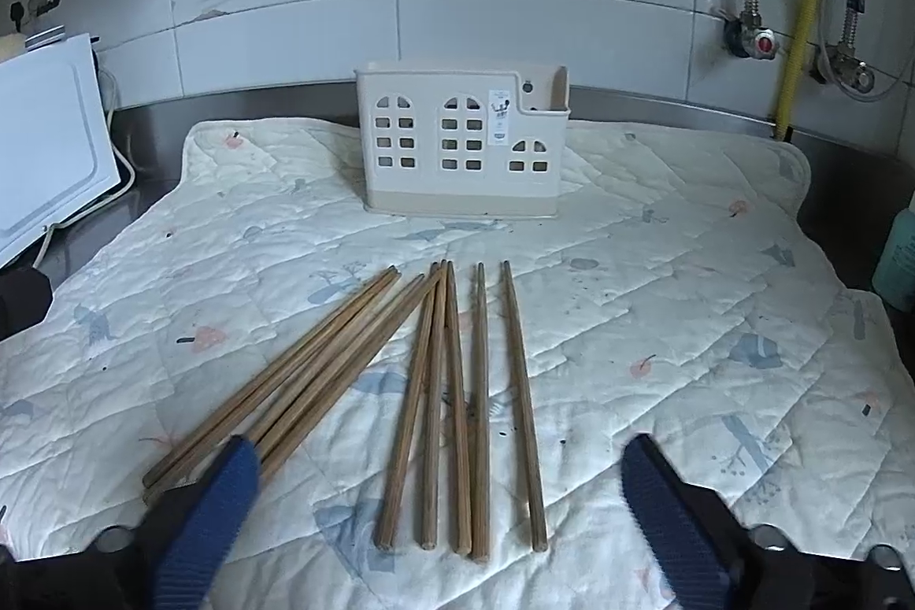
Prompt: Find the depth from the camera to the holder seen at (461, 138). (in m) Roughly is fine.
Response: About 0.41 m.

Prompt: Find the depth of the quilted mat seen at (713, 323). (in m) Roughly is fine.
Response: About 0.31 m.

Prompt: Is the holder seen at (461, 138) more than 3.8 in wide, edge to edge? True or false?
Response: True.

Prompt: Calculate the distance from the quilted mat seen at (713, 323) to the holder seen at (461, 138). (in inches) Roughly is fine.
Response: About 10 in.

